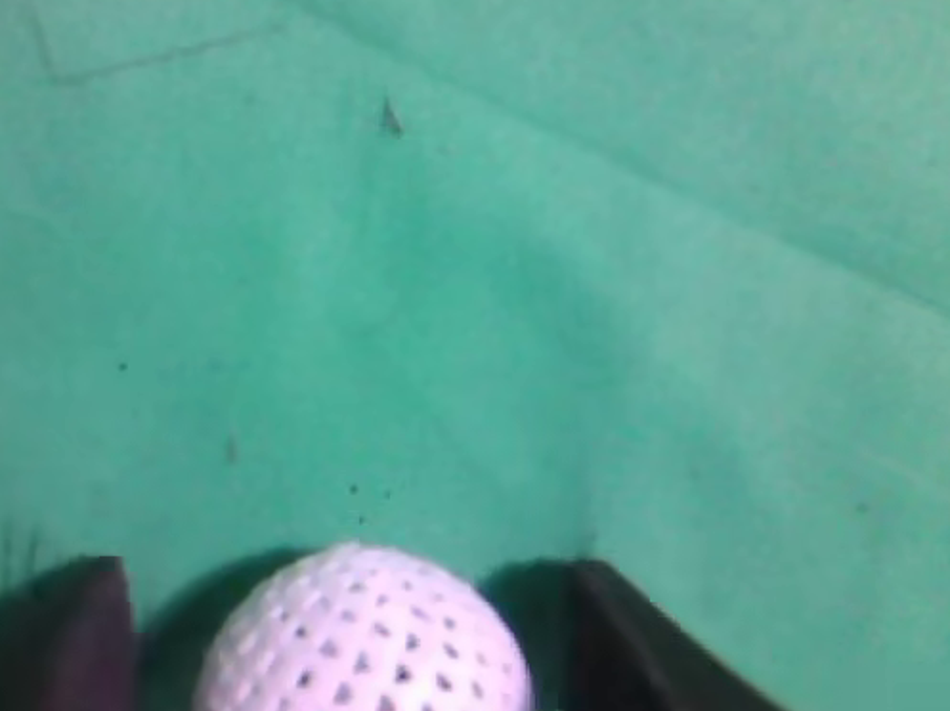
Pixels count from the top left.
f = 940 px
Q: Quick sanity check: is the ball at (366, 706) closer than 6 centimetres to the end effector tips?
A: Yes.
